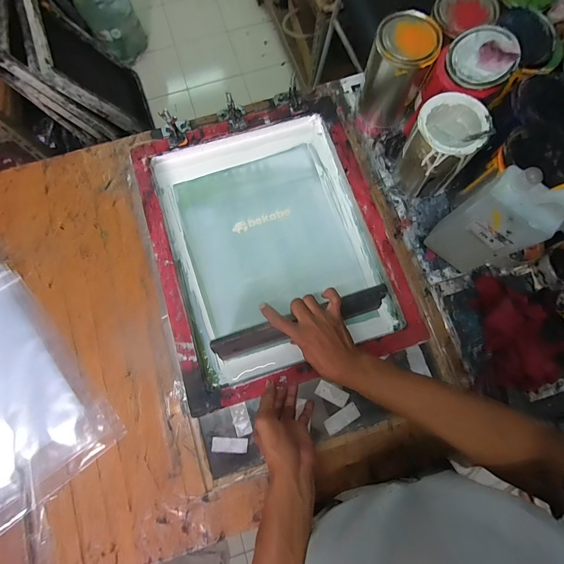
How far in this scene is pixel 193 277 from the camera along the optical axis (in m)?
0.564

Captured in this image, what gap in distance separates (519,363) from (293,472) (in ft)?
1.401

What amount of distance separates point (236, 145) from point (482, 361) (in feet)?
1.986

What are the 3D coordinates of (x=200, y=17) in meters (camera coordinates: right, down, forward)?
(-0.418, -1.349, 1.560)

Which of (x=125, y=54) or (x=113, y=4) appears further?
(x=125, y=54)

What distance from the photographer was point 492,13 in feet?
1.649

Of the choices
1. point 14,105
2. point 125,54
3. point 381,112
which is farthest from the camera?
point 125,54

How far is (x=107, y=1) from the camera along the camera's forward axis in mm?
1341

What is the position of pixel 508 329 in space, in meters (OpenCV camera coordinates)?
(0.394, 0.082, 0.532)

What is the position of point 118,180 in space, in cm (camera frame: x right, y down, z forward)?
(-32.3, -20.1, 60.5)

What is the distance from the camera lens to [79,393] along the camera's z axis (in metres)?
0.520

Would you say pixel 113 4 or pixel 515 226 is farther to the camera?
pixel 113 4

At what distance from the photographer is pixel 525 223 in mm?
392

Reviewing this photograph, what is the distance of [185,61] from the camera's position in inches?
61.05

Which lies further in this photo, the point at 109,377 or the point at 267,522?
the point at 109,377

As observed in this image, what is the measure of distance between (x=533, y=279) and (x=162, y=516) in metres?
0.747

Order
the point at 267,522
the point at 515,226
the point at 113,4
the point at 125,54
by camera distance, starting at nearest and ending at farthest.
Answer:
the point at 267,522 → the point at 515,226 → the point at 113,4 → the point at 125,54

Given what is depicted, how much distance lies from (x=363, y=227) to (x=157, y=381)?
0.460m

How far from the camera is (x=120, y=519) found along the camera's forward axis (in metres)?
0.481

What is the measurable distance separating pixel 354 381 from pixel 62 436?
1.565ft

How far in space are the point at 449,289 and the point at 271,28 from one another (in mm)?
1670

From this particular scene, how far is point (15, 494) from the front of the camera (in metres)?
0.486

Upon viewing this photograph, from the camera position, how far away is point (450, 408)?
370 mm
